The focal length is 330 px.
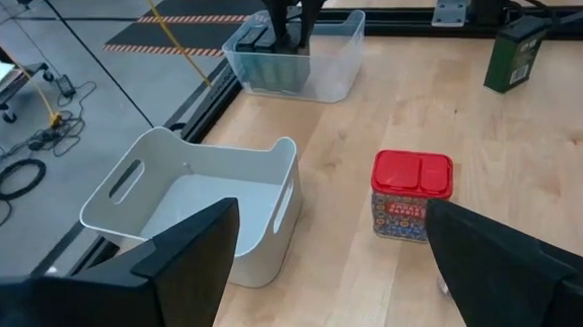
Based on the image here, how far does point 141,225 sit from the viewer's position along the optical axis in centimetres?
38.7

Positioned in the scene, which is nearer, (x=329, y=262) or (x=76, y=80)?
(x=329, y=262)

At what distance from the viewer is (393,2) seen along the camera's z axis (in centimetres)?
63.3

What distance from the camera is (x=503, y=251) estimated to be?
6.9 centimetres

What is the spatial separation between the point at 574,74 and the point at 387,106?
0.252m

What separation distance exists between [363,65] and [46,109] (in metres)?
2.680

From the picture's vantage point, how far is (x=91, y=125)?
85.47 inches

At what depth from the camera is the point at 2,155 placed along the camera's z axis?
2.126 meters

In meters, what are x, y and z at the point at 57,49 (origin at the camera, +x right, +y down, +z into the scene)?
(-2.230, -1.092, 3.154)

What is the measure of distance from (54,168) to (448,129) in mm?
2201

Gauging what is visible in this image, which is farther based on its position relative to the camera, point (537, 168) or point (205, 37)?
point (205, 37)

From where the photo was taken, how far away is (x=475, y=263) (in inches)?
3.12

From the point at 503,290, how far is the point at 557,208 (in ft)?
1.056

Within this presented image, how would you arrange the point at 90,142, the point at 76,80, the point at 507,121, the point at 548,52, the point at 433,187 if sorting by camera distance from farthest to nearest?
the point at 76,80
the point at 90,142
the point at 548,52
the point at 507,121
the point at 433,187

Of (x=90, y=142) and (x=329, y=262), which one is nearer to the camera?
(x=329, y=262)

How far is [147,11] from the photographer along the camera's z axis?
336.7 centimetres

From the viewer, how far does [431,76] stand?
0.483 m

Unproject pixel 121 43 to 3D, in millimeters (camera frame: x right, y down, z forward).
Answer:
(-1528, -1085, 2964)

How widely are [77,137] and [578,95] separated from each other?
2423mm

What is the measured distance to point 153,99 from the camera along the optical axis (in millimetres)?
2219

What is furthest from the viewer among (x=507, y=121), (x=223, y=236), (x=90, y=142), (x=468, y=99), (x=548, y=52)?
(x=90, y=142)

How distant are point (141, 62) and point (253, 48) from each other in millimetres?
2510

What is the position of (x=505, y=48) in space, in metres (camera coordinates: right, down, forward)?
(0.264, -0.143, 0.392)
